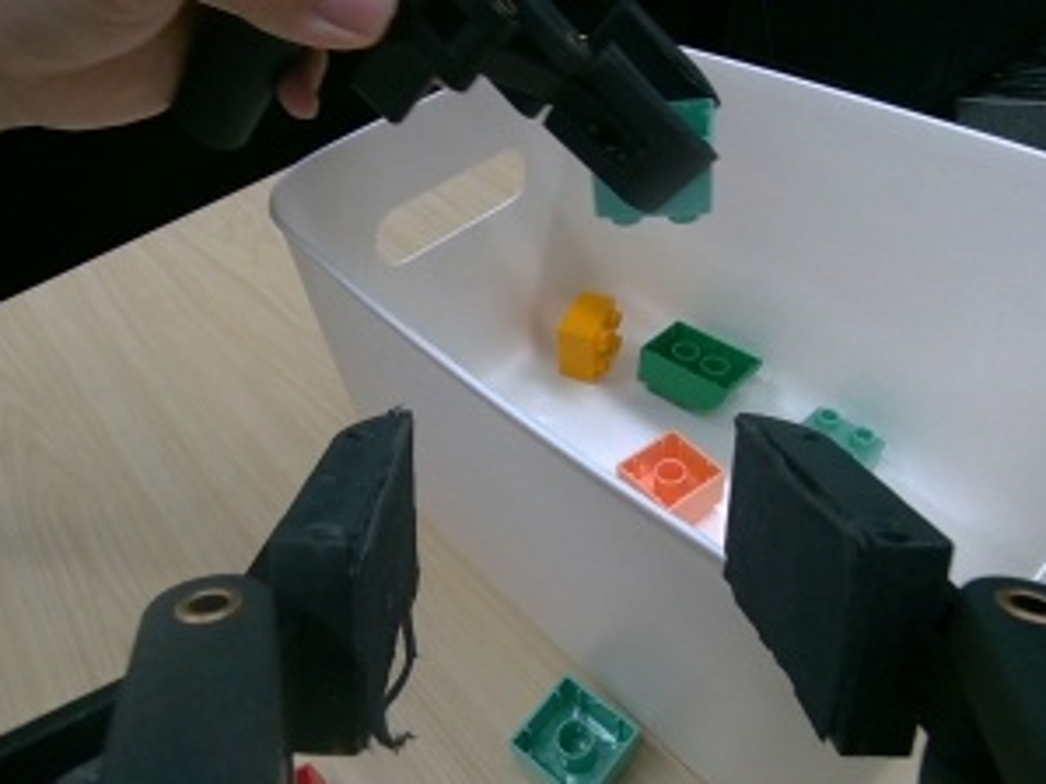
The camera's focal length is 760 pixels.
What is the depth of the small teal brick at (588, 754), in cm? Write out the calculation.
Physical size ≈ 3.4 cm
Endpoints: (536, 712), (618, 778)
Size in the image = √((618 - 536)² + (778 - 712)²) = 105 px
Distance = focal length · physical size / size in the image = 760 · 3.4 / 105 = 24.6 cm
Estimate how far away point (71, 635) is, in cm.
32.3
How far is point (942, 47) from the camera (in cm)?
154.6
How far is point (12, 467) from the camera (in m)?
0.395
